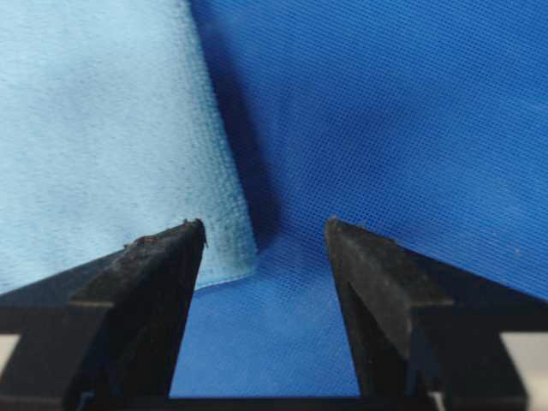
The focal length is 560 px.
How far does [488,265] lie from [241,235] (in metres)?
0.084

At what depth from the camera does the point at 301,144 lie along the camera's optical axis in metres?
0.189

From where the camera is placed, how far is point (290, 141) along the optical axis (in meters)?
0.190

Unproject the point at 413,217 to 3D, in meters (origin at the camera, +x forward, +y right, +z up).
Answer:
(0.188, 0.048, -0.001)

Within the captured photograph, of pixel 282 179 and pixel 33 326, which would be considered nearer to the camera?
pixel 33 326

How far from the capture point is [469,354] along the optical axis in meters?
0.077

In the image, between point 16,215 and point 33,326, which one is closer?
point 33,326

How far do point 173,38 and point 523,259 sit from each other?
0.459ft

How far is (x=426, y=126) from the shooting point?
0.615 feet

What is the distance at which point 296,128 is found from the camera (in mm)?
189

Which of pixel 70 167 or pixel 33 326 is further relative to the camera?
pixel 70 167

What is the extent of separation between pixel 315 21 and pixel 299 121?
0.034 m

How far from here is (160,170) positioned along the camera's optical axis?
19.0 cm

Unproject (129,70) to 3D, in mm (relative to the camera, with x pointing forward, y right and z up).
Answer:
(190, -48, 49)

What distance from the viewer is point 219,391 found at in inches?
7.58

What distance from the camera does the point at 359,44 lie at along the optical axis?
18.9cm

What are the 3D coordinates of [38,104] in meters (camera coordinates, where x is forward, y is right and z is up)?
(0.192, -0.080, 0.037)

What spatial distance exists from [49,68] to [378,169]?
0.118 metres

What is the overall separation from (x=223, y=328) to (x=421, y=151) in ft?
0.297

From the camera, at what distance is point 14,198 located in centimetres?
19.2

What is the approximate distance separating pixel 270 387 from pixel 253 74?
0.107m
